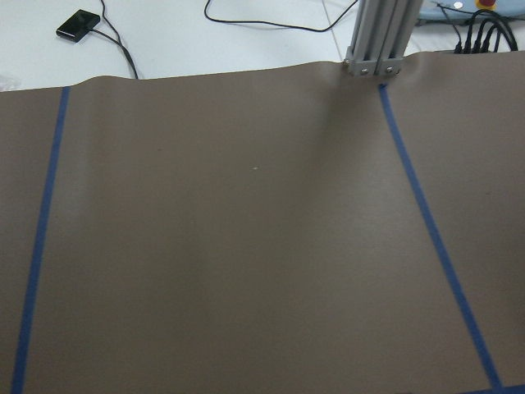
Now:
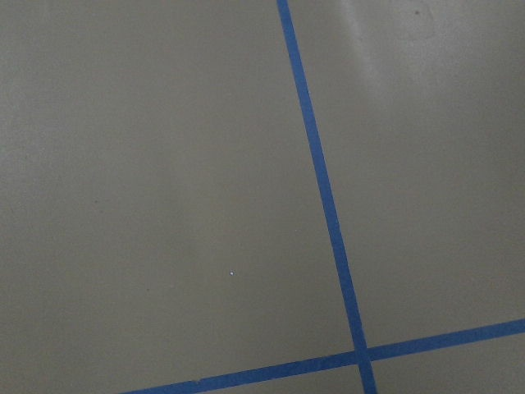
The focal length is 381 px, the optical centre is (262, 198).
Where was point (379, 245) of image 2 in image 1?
[58, 342]
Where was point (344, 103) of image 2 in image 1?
[76, 213]
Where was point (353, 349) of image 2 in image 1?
out of view
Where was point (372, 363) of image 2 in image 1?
out of view
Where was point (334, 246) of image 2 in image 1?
[17, 339]
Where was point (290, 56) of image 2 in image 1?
[49, 171]
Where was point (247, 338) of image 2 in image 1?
out of view
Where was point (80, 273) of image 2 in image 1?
out of view
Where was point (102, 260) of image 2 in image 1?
out of view
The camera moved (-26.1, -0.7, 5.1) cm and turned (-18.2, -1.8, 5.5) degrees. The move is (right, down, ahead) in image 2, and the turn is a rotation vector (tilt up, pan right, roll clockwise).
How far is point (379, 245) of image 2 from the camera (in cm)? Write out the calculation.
In image 1: (58, 342)
Lens distortion: small
With the camera's turn undone = (58, 342) rotated by (18.2, 1.8, -5.5) degrees = (95, 230)
Shift in x = 95 − 379 = -284 px
Pixels from centre = 95 − 262 = -167 px
Depth = (focal length × move right − pixels from centre × move ahead) / shift = (381 × (-26.1) − (-167) × 5.1) / (-284) = (-9944.1 − (-851.7)) / (-284) = -9092.4 / (-284) = 32.0 cm
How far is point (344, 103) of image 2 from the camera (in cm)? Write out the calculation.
In image 1: (76, 213)
Lens distortion: small
With the camera's turn undone = (76, 213) rotated by (18.2, 1.8, -5.5) degrees = (82, 108)
Shift in x = 82 − 344 = -262 px
Pixels from centre = 82 − 262 = -180 px
Depth = (focal length × move right − pixels from centre × move ahead) / shift = (381 × (-26.1) − (-180) × 5.1) / (-262) = (-9944.1 − (-918)) / (-262) = -9026.1 / (-262) = 34.5 cm
